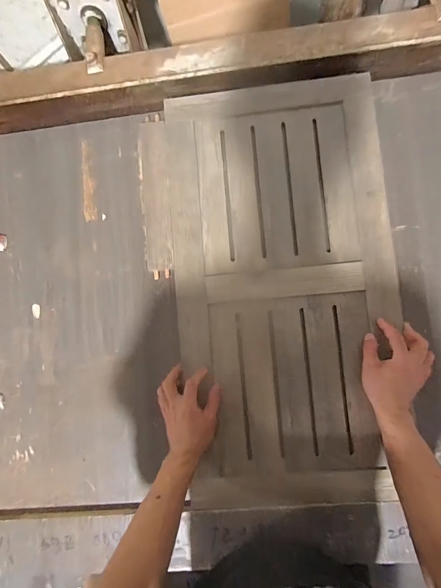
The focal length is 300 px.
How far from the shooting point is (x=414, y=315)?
521mm

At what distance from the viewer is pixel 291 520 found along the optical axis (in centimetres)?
48.3

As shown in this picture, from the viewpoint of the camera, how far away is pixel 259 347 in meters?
0.535

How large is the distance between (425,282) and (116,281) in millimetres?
573

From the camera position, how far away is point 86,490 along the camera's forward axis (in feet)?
1.775

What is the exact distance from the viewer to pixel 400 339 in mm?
474

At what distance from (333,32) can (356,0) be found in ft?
1.663

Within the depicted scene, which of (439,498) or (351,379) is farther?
(351,379)

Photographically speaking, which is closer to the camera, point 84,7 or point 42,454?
point 42,454

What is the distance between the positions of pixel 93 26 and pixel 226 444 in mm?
857

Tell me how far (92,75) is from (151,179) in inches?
10.07

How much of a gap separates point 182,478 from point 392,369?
1.174ft

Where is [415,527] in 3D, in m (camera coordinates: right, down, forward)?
(0.241, 0.290, 0.357)

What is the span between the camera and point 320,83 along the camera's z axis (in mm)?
569

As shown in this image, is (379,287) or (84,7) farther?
(84,7)

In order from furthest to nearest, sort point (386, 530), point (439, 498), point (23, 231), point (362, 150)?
point (23, 231), point (362, 150), point (386, 530), point (439, 498)

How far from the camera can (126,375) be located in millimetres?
569

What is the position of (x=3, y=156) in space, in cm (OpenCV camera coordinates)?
(-45.3, -28.4, 64.9)

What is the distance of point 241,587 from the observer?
0.452 m

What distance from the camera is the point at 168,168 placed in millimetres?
588

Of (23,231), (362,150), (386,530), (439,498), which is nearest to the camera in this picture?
(439,498)

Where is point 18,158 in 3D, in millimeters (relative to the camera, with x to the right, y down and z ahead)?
(-415, -278, 640)

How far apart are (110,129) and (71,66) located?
15.9 cm
